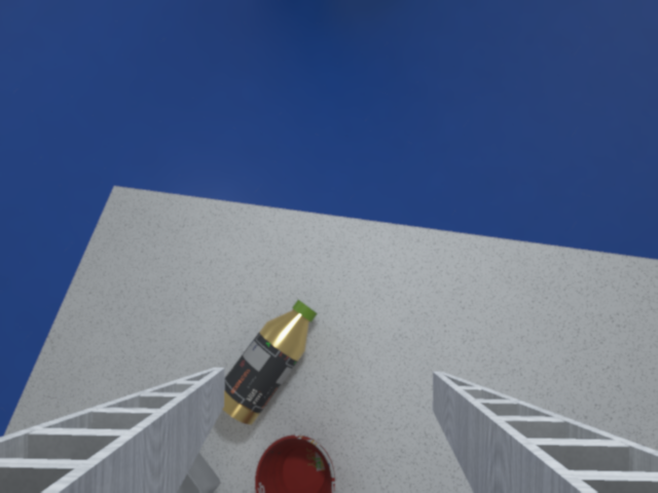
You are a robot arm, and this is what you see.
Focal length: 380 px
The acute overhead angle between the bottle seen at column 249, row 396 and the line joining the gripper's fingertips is 54 degrees.
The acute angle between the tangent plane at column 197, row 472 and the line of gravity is 0 degrees.
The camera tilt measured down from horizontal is 68 degrees.
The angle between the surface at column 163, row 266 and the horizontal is 0 degrees.
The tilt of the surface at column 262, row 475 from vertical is 14 degrees.
